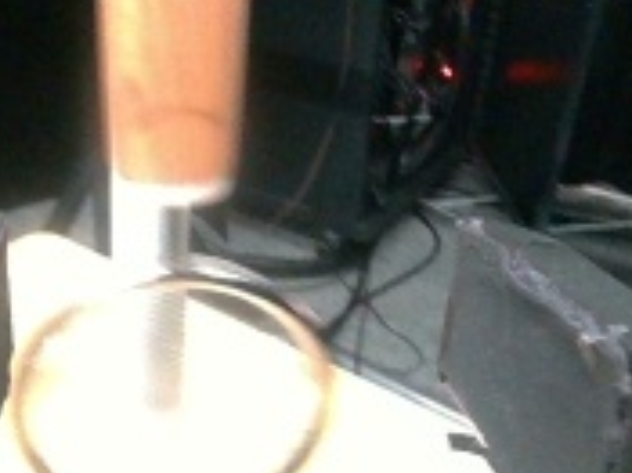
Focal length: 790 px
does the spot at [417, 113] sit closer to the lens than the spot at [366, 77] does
no
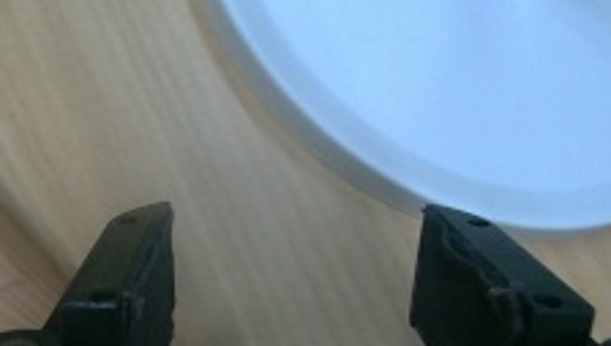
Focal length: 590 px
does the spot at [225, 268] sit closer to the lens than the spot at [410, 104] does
yes
